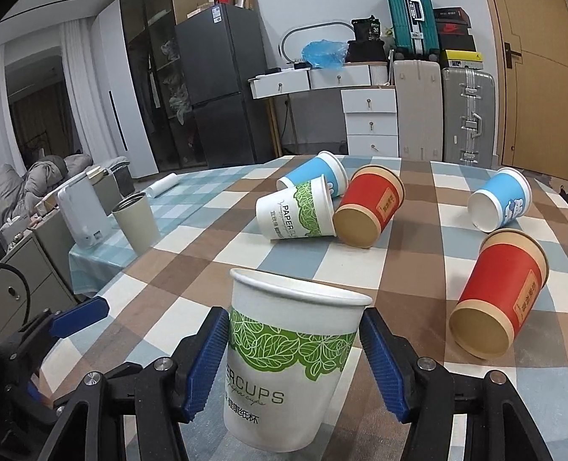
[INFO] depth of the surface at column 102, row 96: 230 cm
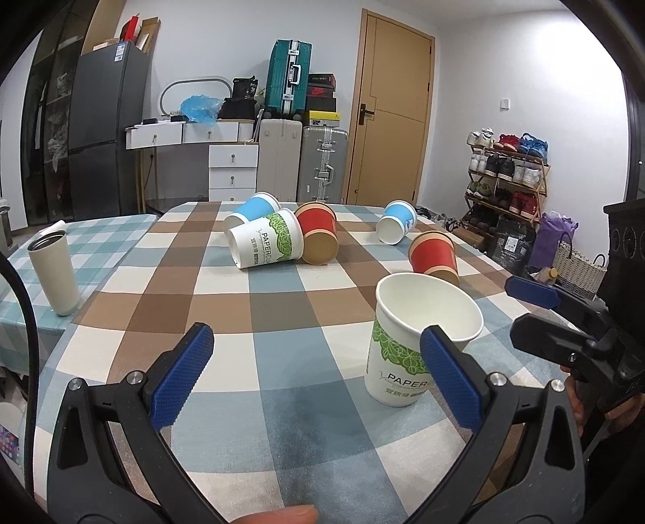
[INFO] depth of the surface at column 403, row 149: 241 cm
